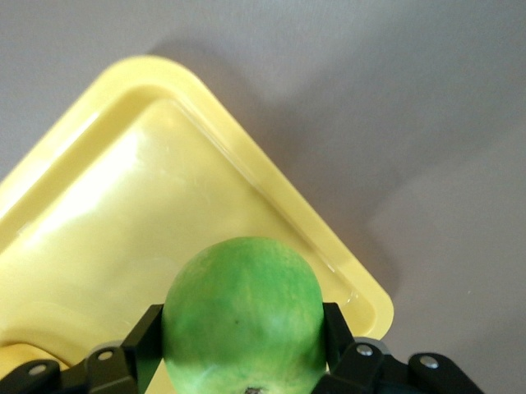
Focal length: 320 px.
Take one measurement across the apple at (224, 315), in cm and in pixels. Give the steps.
Physical size: about 6.8 cm
Endpoints: (163, 315), (323, 315)
Size in pixels = 323 - 163 = 160 px
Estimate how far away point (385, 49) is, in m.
0.189
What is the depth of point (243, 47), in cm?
18.5
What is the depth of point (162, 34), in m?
0.180
